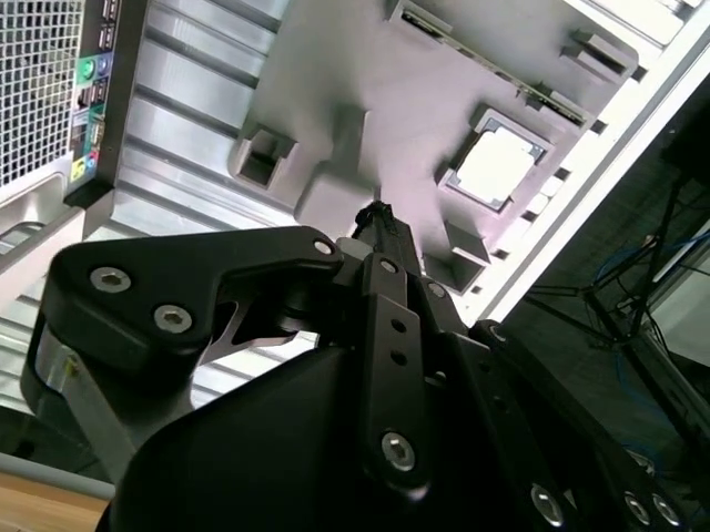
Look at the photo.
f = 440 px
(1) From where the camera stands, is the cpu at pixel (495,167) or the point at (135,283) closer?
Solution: The point at (135,283).
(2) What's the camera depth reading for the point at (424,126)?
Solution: 31.2 centimeters.
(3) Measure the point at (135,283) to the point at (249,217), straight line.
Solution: 29.2 centimeters.
